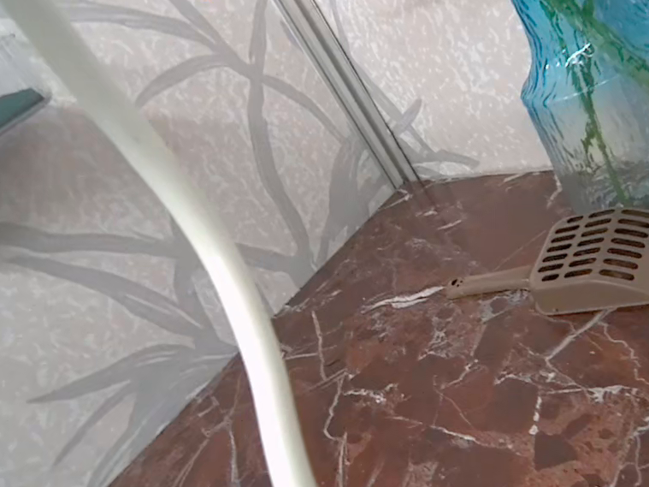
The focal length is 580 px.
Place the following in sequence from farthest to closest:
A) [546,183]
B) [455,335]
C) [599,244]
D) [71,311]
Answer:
[71,311] > [546,183] > [455,335] > [599,244]

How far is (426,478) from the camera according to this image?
35.8cm

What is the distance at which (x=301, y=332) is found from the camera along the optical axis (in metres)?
0.644

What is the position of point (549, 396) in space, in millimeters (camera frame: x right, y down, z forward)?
(143, 91, 342)

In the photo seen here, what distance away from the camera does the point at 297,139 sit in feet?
2.578

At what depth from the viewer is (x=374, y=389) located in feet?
1.543

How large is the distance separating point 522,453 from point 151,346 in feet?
1.655

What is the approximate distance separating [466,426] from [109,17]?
57.1 centimetres

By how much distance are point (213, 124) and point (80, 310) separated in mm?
251

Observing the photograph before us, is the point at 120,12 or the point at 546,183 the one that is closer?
the point at 546,183

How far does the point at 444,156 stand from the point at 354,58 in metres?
0.165

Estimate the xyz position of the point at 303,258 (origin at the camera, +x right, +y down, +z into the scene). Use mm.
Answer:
(-21, 21, 793)

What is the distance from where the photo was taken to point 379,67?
2.424 feet

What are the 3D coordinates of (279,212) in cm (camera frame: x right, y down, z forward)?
(-5.2, -3.5, 77.8)

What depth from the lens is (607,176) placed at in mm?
406

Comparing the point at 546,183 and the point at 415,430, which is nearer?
the point at 415,430

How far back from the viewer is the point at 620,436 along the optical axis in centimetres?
28.8

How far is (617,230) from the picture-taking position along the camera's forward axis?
0.390 metres

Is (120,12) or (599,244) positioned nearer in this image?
(599,244)

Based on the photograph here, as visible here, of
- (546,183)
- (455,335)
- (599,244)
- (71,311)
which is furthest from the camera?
(71,311)

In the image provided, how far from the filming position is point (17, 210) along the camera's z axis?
0.659 metres

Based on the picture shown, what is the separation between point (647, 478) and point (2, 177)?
644 mm

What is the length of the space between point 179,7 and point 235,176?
18.9cm
